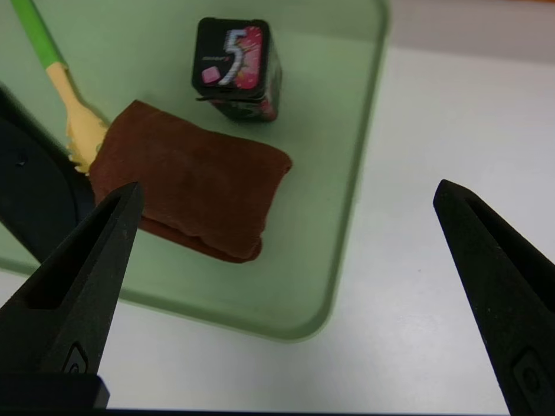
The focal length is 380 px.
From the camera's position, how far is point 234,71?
0.208 metres

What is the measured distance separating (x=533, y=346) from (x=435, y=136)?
22.7 cm

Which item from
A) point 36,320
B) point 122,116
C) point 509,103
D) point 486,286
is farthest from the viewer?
point 509,103

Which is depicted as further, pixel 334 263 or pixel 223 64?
pixel 334 263

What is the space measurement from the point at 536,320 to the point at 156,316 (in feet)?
0.917

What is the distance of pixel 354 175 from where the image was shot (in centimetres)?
28.3

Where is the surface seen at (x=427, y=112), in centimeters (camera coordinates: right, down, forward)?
(10.6, -6.9, 28.0)

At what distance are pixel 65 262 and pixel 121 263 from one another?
1.9cm

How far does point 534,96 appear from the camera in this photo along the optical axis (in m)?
0.273

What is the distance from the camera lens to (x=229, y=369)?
299 mm

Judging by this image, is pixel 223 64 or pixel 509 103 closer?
pixel 223 64

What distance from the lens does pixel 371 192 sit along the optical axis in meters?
0.285

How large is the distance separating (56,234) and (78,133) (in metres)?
0.081

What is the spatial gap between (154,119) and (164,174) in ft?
0.140

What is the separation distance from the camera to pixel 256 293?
293 mm

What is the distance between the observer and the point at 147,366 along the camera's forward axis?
0.305 m

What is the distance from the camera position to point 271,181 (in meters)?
0.234

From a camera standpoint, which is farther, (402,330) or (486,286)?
(402,330)

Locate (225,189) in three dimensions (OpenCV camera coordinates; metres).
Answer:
(-0.032, -0.011, 0.231)

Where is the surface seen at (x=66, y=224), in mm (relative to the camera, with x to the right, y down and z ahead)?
(-155, 12, 270)

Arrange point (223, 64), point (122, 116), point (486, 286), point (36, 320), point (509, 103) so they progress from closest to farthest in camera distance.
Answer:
point (36, 320), point (486, 286), point (223, 64), point (122, 116), point (509, 103)

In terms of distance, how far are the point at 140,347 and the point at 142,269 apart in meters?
0.065

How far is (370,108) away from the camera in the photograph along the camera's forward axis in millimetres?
274
